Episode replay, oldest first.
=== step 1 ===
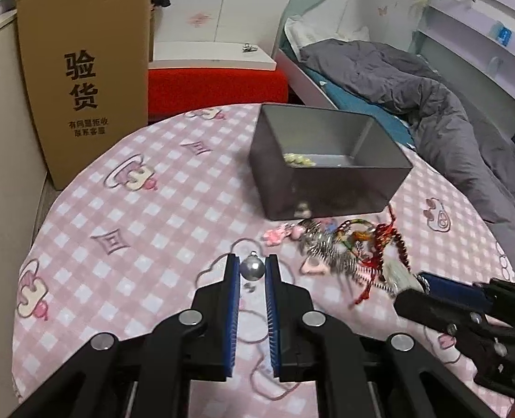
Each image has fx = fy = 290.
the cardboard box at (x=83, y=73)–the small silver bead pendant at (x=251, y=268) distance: 92cm
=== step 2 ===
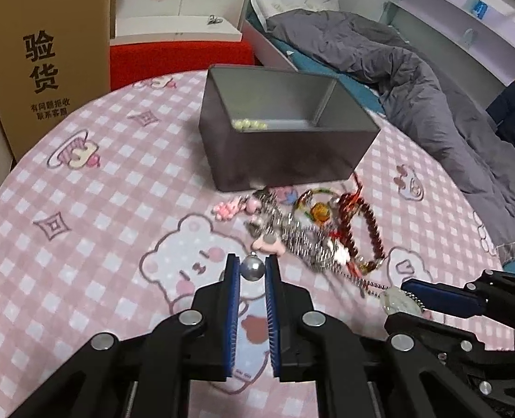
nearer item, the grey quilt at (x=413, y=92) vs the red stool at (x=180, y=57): The grey quilt
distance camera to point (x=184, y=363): 6cm
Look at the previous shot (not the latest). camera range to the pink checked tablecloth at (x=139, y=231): 22cm
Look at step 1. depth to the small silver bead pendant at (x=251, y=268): 12cm
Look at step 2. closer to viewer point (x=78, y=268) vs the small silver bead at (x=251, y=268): The small silver bead at (x=251, y=268)
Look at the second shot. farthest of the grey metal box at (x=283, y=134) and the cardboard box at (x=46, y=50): The cardboard box
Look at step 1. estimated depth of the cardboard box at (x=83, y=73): 71cm
